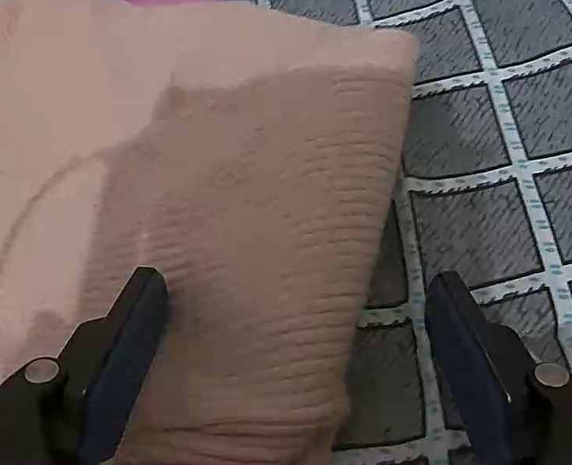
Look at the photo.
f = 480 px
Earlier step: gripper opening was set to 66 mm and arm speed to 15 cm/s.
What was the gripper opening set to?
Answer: The gripper opening was set to 66 mm.
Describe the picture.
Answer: Two dark gripper fingers are spread over a folded pinkish-beige cloth lying on a dark grey surface with pale lines.
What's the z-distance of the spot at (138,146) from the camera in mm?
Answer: 152
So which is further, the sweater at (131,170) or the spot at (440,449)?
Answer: sweater at (131,170)
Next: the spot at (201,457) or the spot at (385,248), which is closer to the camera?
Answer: spot at (201,457)
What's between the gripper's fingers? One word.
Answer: Fabric
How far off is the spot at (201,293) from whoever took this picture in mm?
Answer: 116
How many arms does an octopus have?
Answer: Eight arms
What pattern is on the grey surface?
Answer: It has a grid of pale lines with small bluish dashes.
